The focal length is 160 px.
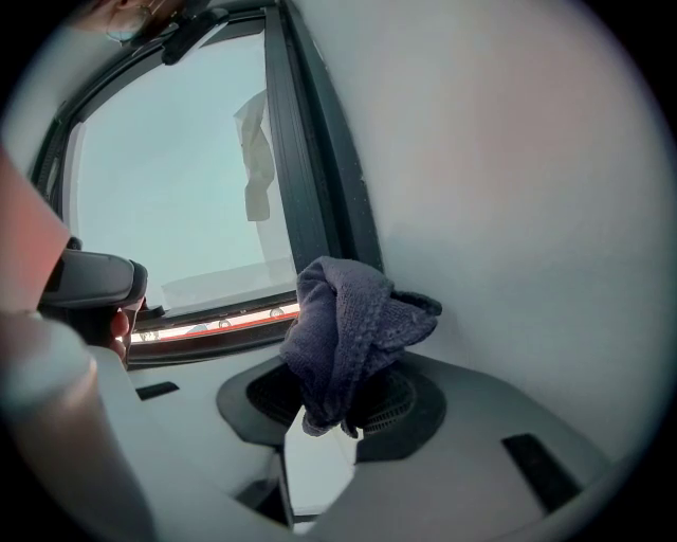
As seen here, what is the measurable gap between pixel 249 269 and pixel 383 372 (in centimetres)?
31.1

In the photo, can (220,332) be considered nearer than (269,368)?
No

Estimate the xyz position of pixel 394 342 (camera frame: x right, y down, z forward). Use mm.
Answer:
(26, 35, 67)

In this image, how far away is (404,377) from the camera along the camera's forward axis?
0.195ft

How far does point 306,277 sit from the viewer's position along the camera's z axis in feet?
0.339

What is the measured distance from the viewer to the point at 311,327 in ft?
0.269

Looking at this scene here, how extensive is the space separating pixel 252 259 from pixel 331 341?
0.282 meters

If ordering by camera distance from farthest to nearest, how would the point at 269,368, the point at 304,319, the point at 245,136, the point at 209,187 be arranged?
the point at 209,187 → the point at 245,136 → the point at 304,319 → the point at 269,368

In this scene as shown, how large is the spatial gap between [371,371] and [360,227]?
9.3 centimetres

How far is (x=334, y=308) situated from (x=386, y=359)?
3.8cm

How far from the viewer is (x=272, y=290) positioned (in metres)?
0.298

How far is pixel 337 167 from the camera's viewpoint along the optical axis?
0.109 m

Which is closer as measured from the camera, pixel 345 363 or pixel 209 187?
pixel 345 363

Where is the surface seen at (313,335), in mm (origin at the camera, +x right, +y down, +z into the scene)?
(-13, 36, 79)

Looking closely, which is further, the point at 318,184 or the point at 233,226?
the point at 233,226

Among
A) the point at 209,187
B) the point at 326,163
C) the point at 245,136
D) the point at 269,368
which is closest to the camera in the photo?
the point at 269,368

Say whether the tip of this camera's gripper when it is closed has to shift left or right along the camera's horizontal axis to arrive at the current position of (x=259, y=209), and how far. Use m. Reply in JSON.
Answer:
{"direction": "left", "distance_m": 0.114}

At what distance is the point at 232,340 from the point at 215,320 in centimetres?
9.6

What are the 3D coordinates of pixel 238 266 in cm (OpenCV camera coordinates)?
(-20.2, 0.0, 29.3)

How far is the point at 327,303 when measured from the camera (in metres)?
0.089

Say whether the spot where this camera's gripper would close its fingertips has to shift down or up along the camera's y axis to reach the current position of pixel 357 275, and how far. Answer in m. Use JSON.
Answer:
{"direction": "up", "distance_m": 0.048}

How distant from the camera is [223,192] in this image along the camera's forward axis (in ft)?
0.858

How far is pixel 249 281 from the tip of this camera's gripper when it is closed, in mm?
265

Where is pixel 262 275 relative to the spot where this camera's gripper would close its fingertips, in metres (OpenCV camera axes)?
(-0.148, -0.034, 0.202)

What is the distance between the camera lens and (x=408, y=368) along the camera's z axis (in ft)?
0.212

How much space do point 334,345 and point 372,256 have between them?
0.069m

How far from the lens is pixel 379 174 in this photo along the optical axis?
95 mm
